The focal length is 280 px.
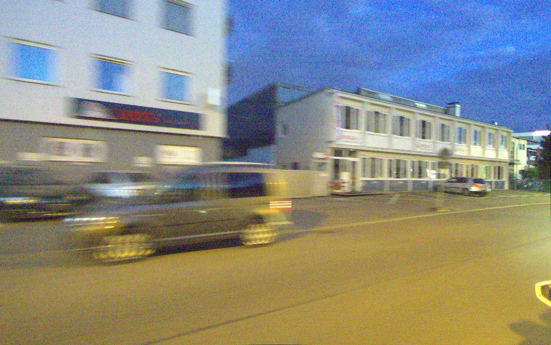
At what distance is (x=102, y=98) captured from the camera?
12.2 metres

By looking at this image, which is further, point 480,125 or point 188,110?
point 480,125

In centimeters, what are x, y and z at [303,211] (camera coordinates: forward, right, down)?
(1132, 104, 140)

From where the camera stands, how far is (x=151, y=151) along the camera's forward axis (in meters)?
13.4

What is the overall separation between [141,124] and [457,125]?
27.7 m

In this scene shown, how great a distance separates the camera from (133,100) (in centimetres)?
1278

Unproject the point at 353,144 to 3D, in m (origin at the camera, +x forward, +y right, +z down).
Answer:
(19.90, 5.35, -2.03)

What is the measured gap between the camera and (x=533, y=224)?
9565mm

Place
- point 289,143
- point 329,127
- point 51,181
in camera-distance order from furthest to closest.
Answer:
point 289,143, point 329,127, point 51,181

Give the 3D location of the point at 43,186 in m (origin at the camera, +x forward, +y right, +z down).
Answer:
(8.06, -6.67, 0.33)

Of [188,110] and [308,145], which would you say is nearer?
[188,110]

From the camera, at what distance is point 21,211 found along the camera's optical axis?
7318mm

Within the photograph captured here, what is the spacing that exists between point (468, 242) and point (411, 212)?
5.87 metres

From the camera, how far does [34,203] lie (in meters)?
7.44

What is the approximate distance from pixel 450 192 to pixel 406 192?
4940 millimetres

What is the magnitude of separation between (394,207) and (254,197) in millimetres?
9816

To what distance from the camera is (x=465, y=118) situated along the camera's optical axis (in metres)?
28.3

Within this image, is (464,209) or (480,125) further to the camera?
(480,125)

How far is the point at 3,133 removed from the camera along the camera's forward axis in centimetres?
1075

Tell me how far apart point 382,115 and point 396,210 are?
1108 cm

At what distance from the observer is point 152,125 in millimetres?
13230

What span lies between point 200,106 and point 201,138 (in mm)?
1530

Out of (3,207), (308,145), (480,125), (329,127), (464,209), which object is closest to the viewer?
(3,207)
